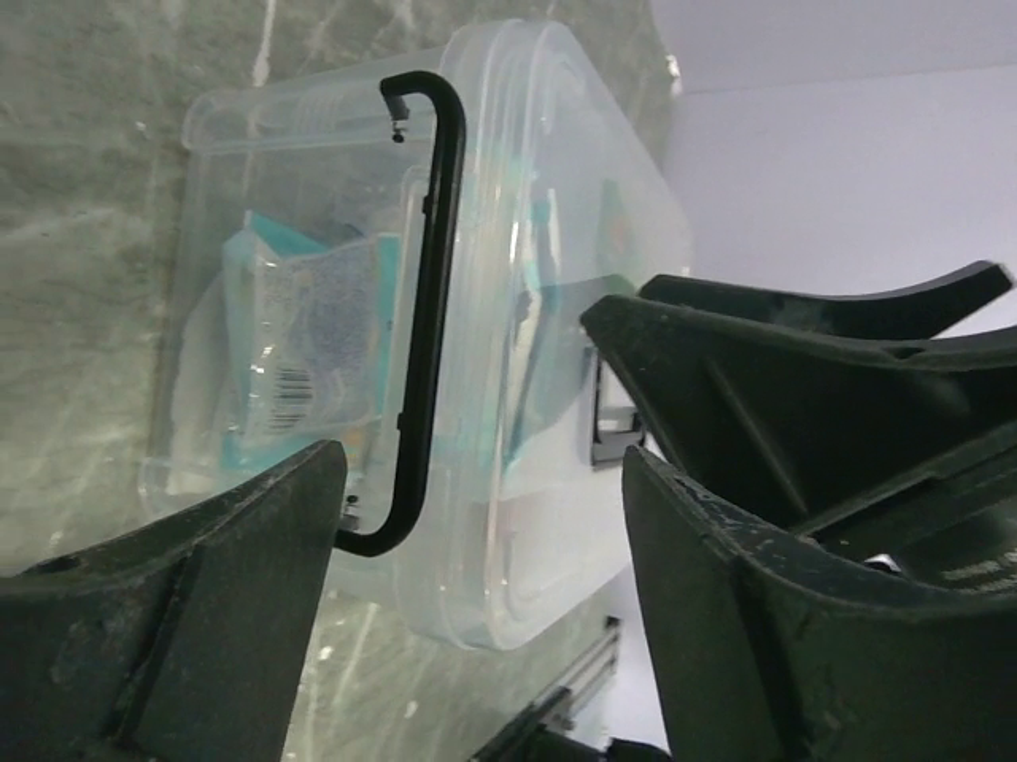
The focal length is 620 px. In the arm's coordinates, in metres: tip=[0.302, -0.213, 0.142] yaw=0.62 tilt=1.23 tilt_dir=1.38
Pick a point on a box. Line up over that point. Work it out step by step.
Box: pixel (525, 284)
Where the gripper would land: (488, 460)
Offset right in the image ≈ 0.022 m
Offset up in the image ≈ 0.042 m
Image right, in the arm's axes = (cos(yaw), sin(yaw)) = (cos(0.62), sin(0.62)) = (0.814, 0.581)
Image up, in the arm's axes = (-sin(yaw), cos(yaw)) = (-0.581, 0.814)
Move = offset right * image right + offset up * image up = 0.022 * (0.814, 0.581) + 0.042 * (-0.581, 0.814) = (-0.006, 0.047) m
Goal = tip + move = (0.302, -0.213) + (-0.006, 0.047) = (0.296, -0.166) m
Length of the move = sqrt((-0.006)^2 + 0.047^2) = 0.047 m
Lined up to begin with (within 0.02 m)? 0.047 >= 0.02, so no
